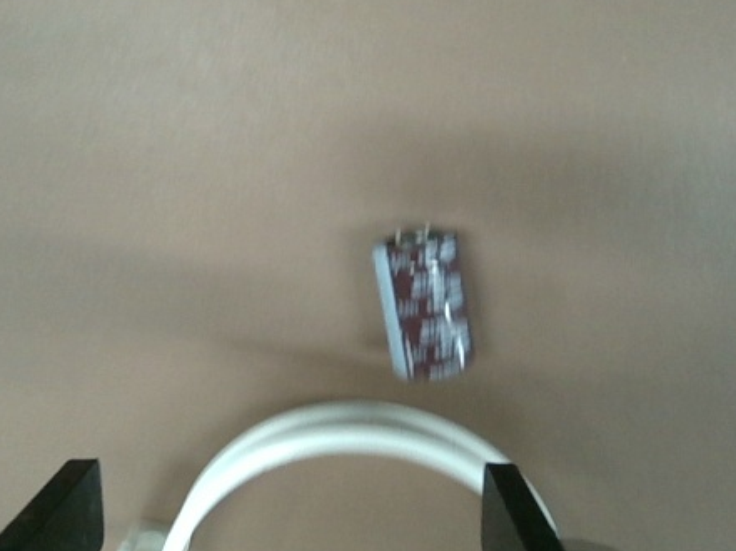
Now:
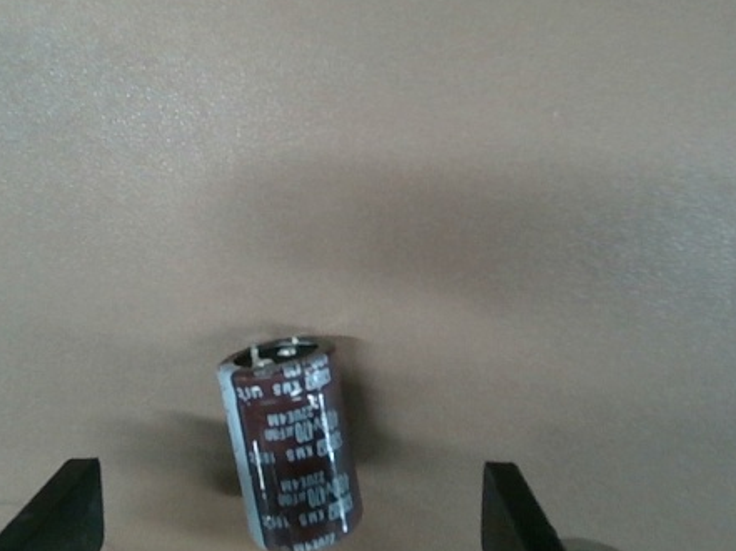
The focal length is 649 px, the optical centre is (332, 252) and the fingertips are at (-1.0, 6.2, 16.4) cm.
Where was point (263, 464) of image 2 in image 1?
[409, 313]
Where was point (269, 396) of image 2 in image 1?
[414, 266]
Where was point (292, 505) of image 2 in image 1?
[429, 344]
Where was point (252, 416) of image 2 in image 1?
[403, 280]
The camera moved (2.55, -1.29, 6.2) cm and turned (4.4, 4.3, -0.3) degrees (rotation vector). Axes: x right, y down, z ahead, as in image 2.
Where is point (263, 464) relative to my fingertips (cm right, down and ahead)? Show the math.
Same point in image 1: (409, 313)
Lens distortion: small
Corrected for the turn = (409, 313) rotated by (-4.4, -4.3, 0.3) degrees = (360, 364)
Parallax in y = 364 - 464 = -100 px
Pixels from centre = 364 - 252 = 112 px
Depth = (focal length * move down - pixels from centre * move ahead) / parallax = (649 * (-1.29) - 112 * 6.2) / (-100) = (-837.21 - 694.4) / (-100) = -1531.61 / (-100) = 15.3 cm
Right of the camera = (x - centre x) * depth / focal length = (263 - 332) * 15.3 / 649 = -1.6 cm
Down from the camera = (y - centre y) * depth / focal length = (464 - 252) * 15.3 / 649 = 5.0 cm
Offset = (right, down, depth) - fingertips = (-1.6, 5.0, 15.3) - (-1.0, 6.2, 16.4) = (-0.6, -1.2, -1.1) cm
Is that point where the fingertips would close? maybe
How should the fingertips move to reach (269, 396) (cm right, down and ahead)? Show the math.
Same point in image 1: (414, 266)
Lens distortion: small
Corrected for the turn = (414, 266) rotated by (-4.4, -4.3, 0.3) degrees = (365, 316)
Parallax in x = 365 - 269 = 96 px
Pixels from centre = 365 - 332 = 33 px
Depth = (focal length * move right - pixels from centre * move ahead) / parallax = (649 * 2.55 - 33 * 6.2) / 96 = (1654.95 - 204.6) / 96 = 1450.35 / 96 = 15.1 cm
Right of the camera = (x - centre x) * depth / focal length = (269 - 332) * 15.1 / 649 = -1.5 cm
Down from the camera = (y - centre y) * depth / focal length = (396 - 252) * 15.1 / 649 = 3.4 cm
Offset = (right, down, depth) - fingertips = (-1.5, 3.4, 15.1) - (-1.0, 6.2, 16.4) = (-0.5, -2.8, -1.3) cm
Is that point where the fingertips would close? no
